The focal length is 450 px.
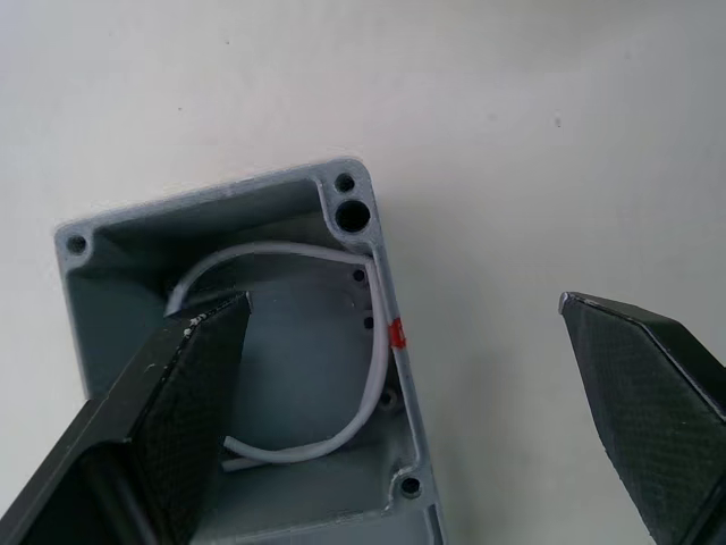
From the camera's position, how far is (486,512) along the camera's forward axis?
0.123 m

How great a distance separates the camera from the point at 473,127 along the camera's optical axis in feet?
0.430

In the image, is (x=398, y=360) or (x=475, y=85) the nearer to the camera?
(x=398, y=360)

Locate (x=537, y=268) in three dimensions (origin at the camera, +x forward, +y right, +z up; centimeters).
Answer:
(12.5, 4.9, 0.1)

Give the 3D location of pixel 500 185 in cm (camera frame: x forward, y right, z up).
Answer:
(12.9, 4.0, 2.5)

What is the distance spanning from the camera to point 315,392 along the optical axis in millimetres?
125

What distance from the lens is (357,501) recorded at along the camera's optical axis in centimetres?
9.6

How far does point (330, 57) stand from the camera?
0.134 metres

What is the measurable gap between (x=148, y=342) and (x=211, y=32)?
10.8 centimetres

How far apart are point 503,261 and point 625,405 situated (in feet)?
0.184

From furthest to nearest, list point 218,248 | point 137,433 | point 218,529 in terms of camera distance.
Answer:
point 218,248 → point 218,529 → point 137,433

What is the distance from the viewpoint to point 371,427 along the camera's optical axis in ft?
0.403

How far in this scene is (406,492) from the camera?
95 mm

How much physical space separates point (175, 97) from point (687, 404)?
14.6 cm

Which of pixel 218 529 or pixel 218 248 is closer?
pixel 218 529

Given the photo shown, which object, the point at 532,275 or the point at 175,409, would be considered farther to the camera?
the point at 532,275

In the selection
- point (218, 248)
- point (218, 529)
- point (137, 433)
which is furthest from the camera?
point (218, 248)

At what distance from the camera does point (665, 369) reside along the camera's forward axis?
6.7cm

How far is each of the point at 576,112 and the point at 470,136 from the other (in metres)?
0.032

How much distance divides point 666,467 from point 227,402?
7.3 centimetres

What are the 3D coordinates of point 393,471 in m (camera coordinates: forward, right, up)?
(0.099, 0.006, -0.044)

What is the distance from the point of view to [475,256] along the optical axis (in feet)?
0.414

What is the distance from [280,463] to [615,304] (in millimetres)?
92
